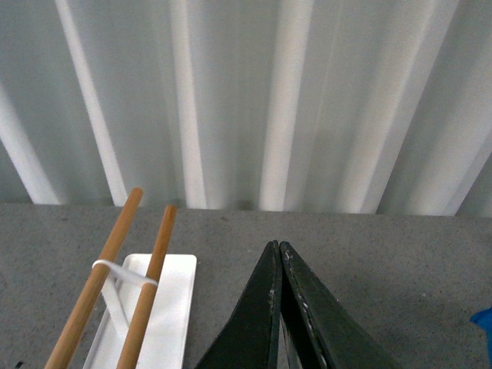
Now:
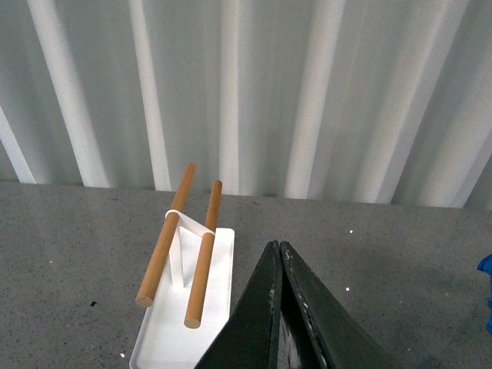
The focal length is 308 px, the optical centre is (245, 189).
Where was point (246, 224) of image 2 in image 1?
[212, 247]
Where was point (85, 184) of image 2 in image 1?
[33, 201]
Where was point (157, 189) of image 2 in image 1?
[115, 204]
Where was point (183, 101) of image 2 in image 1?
[134, 106]
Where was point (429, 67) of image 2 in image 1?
[419, 63]
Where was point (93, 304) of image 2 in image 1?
[19, 364]
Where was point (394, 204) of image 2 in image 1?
[380, 214]
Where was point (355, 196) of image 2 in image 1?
[337, 206]
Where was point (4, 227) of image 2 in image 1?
out of view
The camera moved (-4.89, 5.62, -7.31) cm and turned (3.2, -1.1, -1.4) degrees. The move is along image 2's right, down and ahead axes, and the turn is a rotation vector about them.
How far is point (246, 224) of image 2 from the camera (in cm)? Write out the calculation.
In image 1: (212, 247)
Lens distortion: small
Corrected for the turn = (212, 247) rotated by (-3.2, 1.1, 1.4) degrees = (216, 264)
Disparity in y = 264 - 224 = 40 px
Pixels from centre = 264 - 189 = 75 px
Depth = (focal length · move down - pixels from centre · move ahead) / disparity = (308 · 5.62 - 75 · (-7.31)) / 40 = (1730.96 - (-548.25)) / 40 = 2279.21 / 40 = 57.0 cm
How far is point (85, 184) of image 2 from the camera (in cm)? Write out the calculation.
In image 1: (33, 201)
Lens distortion: small
Corrected for the turn = (33, 201) rotated by (-3.2, 1.1, 1.4) degrees = (40, 213)
Disparity in x = 40 - 85 = -45 px
Pixels from centre = 40 - 245 = -205 px
Depth = (focal length · move right - pixels from centre · move ahead) / disparity = (308 · (-4.89) - (-205) · (-7.31)) / (-45) = (-1506.12 - 1498.55) / (-45) = -3004.67 / (-45) = 66.8 cm
